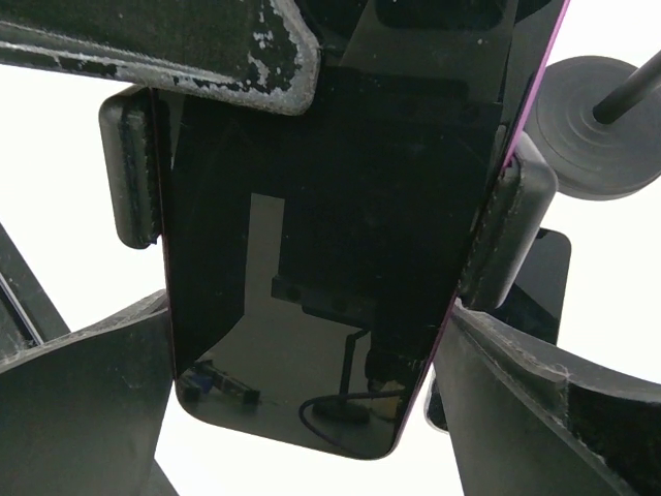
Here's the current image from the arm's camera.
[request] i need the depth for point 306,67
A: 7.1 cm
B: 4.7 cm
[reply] A
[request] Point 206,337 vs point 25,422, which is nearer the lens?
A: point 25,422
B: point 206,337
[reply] A
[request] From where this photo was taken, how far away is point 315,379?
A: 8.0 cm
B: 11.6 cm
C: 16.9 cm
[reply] B
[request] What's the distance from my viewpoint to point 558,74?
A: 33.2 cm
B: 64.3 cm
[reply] A
